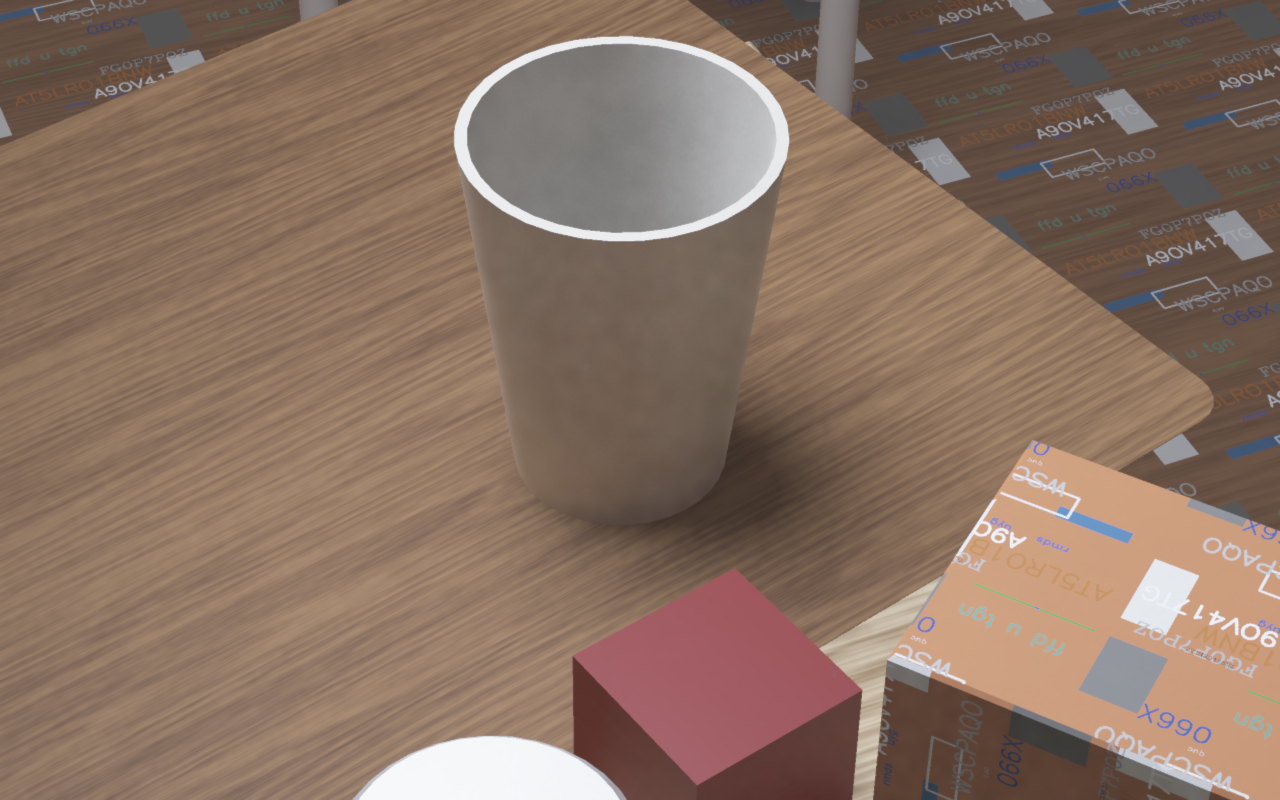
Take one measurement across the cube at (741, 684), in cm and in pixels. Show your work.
True size ≈ 6.5 cm
Edges: (573, 684), (856, 684)
Size in pixels = 856 − 573 = 283 px
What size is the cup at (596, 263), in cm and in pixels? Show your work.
True size ≈ 12.4 cm
Edges: (548, 505), (641, 38)
Size in pixels = √((641 − 548)² + (505 − 38)²) = 476 px
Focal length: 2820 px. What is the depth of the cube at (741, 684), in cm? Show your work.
Depth = focal length × true size / size in pixels = 2820 × 6.5 / 283 = 64.8 cm
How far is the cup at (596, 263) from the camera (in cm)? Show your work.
Depth = focal length × true size / size in pixels = 2820 × 12.4 / 476 = 73.5 cm
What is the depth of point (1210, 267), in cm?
222.3
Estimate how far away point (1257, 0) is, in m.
2.492
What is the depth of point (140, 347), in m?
0.786
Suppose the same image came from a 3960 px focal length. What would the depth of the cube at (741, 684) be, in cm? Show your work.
Depth = focal length × true size / size in pixels = 3960 × 6.5 / 283 = 91.0 cm
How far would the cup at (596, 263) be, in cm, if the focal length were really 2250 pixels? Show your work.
Depth = focal length × true size / size in pixels = 2250 × 12.4 / 476 = 58.6 cm
